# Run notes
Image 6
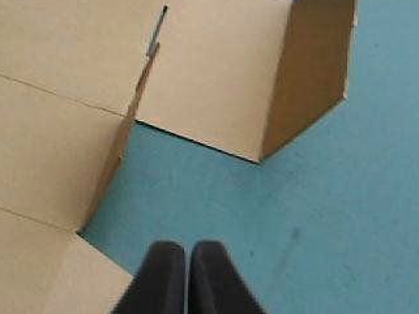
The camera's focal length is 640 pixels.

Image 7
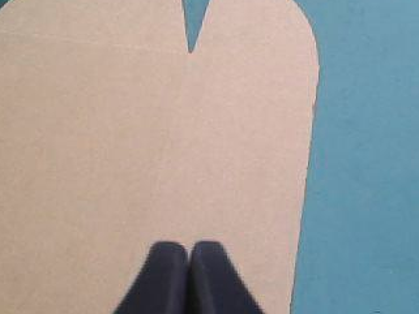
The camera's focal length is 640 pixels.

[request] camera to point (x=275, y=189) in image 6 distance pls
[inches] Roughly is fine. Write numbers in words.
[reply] Eighteen inches
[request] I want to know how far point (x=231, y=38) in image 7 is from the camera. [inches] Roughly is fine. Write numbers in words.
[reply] Twenty inches
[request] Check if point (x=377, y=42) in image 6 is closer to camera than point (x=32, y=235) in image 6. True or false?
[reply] False
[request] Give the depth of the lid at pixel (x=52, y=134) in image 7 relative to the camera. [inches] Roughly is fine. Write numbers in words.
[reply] Nineteen inches
